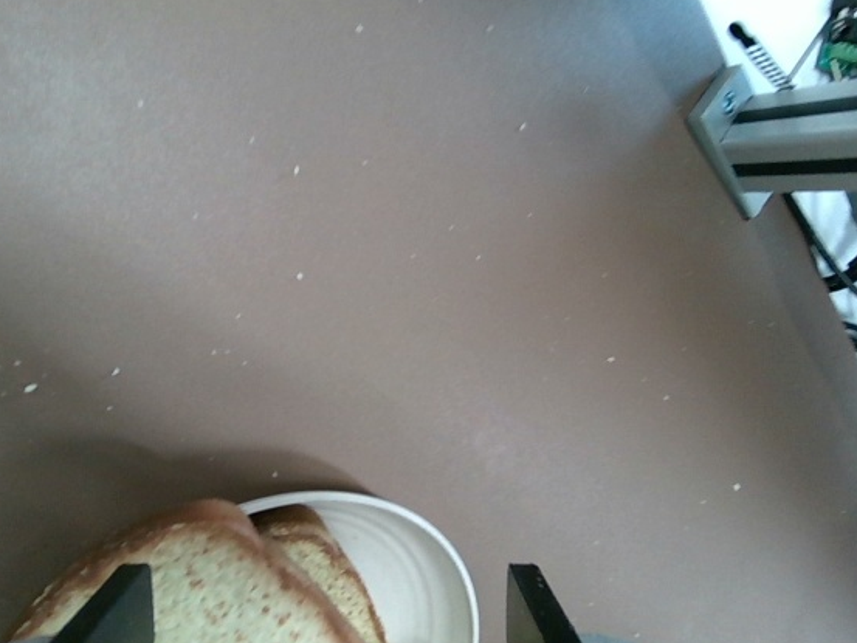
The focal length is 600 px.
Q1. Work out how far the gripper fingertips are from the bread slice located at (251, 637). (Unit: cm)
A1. 5.1 cm.

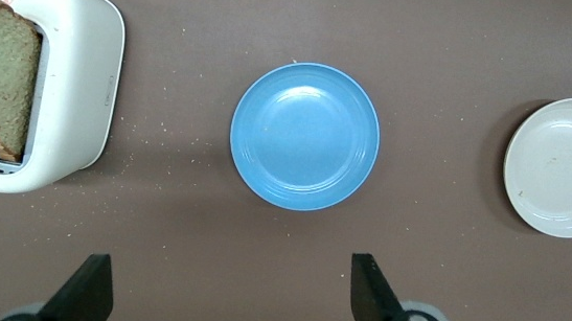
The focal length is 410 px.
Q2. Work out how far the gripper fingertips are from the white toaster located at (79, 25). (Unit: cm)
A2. 31.9 cm.

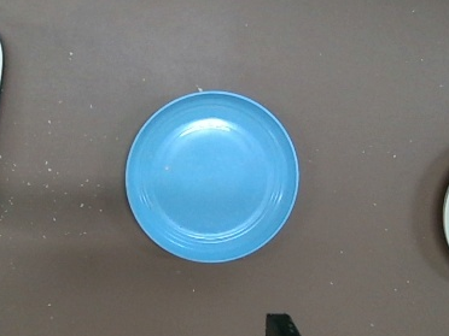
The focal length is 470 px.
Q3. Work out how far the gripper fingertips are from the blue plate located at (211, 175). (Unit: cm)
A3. 39.4 cm.

